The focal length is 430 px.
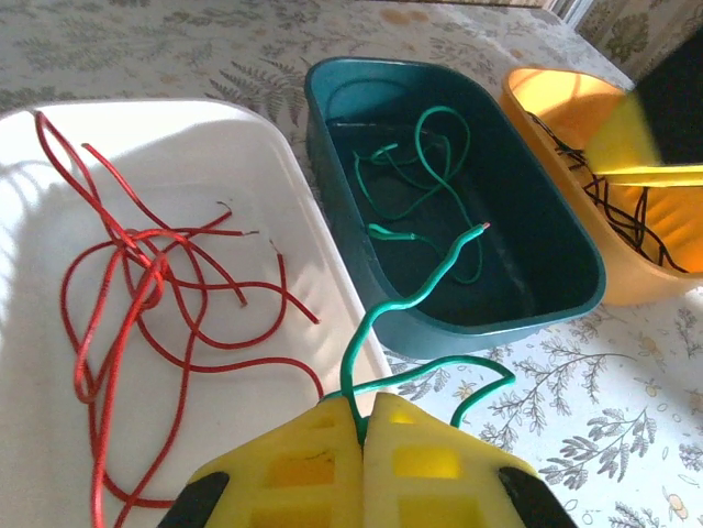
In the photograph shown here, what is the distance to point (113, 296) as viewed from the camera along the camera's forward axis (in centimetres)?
24.5

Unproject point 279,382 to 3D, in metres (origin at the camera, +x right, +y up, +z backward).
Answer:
(-0.043, -0.066, -0.242)

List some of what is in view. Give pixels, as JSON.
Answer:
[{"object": "green cable", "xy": [370, 315]}, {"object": "teal bin", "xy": [555, 303]}]

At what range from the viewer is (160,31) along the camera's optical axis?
0.401 metres

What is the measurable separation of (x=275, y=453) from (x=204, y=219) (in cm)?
24.4

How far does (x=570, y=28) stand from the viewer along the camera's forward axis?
0.688 m

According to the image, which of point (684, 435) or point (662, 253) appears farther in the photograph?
point (662, 253)

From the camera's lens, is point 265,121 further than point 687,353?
No

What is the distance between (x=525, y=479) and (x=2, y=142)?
27.6cm

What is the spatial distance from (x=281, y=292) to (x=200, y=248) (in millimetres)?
65

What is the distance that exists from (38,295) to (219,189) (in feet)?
0.413

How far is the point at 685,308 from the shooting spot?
1.219ft

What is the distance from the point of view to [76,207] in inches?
10.58

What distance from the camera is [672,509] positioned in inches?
10.32

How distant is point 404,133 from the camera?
1.300 feet

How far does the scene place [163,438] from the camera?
21.1cm

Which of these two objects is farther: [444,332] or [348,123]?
[348,123]

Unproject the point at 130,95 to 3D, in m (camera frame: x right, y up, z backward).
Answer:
(-0.183, 0.137, -0.344)
